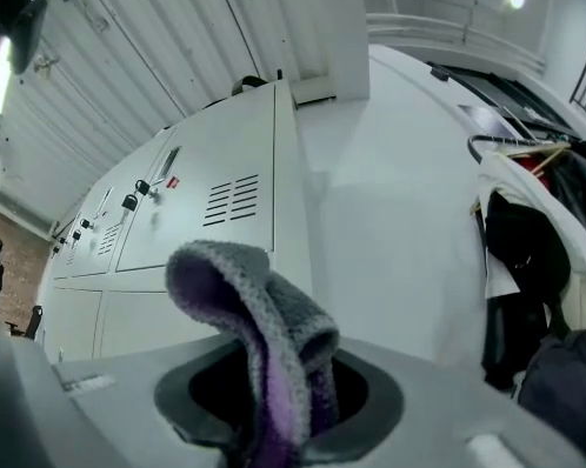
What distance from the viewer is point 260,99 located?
1.044 ft

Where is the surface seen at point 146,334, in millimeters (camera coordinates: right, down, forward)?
(-154, 107, 137)

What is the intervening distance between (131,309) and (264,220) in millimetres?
198

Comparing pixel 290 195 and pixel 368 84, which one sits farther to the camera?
pixel 368 84

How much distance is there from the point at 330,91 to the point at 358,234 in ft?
3.649

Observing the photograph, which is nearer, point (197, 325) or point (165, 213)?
point (197, 325)

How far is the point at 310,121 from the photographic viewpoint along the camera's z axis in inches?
41.34

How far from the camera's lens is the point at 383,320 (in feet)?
1.559

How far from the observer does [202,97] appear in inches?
45.19

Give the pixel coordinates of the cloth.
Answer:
[268,322]

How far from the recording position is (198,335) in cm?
12.8

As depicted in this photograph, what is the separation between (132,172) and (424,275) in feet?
3.002

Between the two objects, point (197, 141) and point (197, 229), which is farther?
point (197, 141)

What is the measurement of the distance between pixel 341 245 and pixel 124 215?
0.622 metres

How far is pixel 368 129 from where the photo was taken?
2.908ft

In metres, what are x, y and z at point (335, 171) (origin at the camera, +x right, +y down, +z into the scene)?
(0.200, -0.291, 0.791)

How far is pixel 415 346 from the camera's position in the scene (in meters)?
0.412

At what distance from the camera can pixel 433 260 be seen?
0.513 meters
